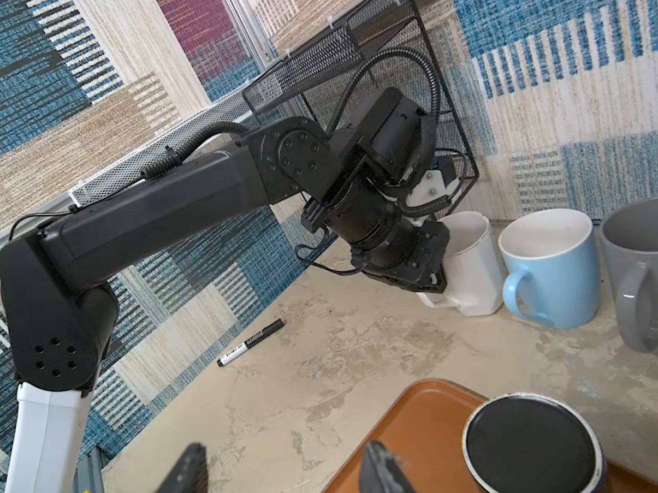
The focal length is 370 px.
> Were the photo printed and hung upside down on a wall, which of the black mug at (538,477) or the white mug at (472,268) would be seen nearer the ceiling?
A: the black mug
B: the white mug
A
> Suppose a hand presses on the camera-view left side of the black mug at (538,477) and shoves it sideways; will the black mug at (538,477) go toward the gripper or away from the gripper?
A: toward the gripper
B: away from the gripper
B
